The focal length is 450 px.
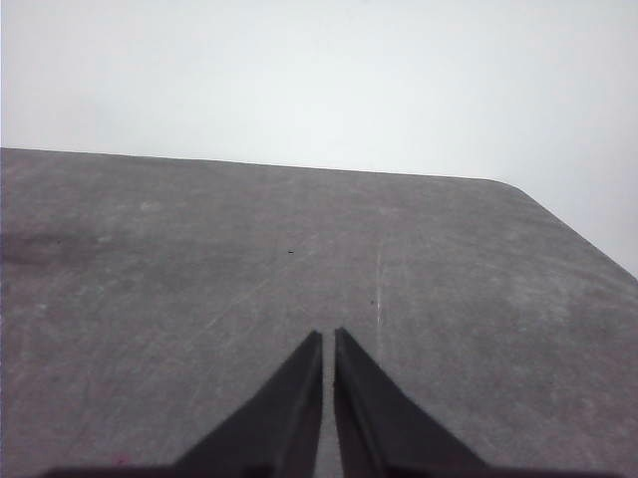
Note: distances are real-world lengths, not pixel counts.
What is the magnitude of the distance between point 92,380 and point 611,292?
1.543ft

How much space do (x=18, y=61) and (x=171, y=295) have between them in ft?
1.612

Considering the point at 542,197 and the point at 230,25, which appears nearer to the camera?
the point at 230,25

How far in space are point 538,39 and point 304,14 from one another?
1.113 feet

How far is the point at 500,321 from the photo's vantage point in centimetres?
39.3

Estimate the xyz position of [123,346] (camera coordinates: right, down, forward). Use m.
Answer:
(-0.144, 0.076, 0.320)

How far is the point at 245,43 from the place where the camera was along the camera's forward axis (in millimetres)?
637

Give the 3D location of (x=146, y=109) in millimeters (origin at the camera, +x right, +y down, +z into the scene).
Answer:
(-268, -190, 669)

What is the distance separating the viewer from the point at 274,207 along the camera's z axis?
568mm

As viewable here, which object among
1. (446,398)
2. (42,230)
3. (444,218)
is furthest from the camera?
(444,218)

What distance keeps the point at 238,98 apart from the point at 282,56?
88 mm

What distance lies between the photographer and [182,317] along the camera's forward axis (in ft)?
1.161

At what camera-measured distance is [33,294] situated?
0.363m

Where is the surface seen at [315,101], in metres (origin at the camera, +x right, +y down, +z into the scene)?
(-0.018, -0.206, 0.678)

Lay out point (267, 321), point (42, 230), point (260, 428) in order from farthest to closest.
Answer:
point (42, 230)
point (267, 321)
point (260, 428)

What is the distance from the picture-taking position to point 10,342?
0.312 m

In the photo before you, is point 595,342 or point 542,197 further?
point 542,197

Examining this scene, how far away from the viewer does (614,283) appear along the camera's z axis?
47.7cm

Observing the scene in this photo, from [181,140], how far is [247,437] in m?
0.678

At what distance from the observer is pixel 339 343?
4.61 inches

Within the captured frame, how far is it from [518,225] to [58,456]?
0.546 metres

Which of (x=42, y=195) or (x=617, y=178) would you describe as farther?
(x=617, y=178)

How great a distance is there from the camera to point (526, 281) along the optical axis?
0.461 m
